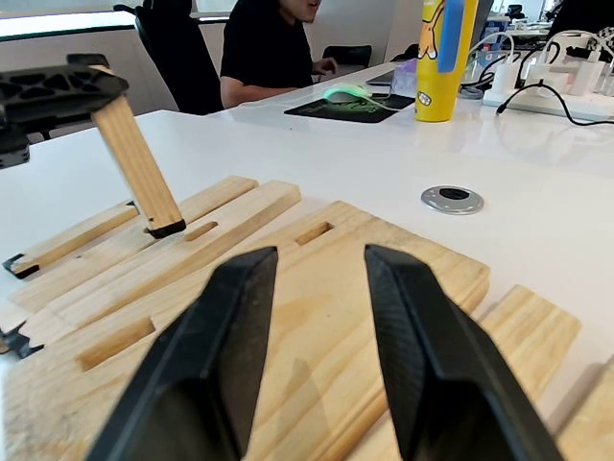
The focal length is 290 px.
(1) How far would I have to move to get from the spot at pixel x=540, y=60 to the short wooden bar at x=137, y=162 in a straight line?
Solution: about 73.2 cm
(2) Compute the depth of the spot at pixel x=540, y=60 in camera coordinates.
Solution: about 56.0 cm
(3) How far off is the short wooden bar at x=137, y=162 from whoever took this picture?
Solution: about 21.3 cm
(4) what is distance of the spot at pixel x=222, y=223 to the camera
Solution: about 25.3 cm
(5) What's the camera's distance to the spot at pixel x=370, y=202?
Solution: about 30.7 cm
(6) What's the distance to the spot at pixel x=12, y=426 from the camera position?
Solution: about 11.9 cm
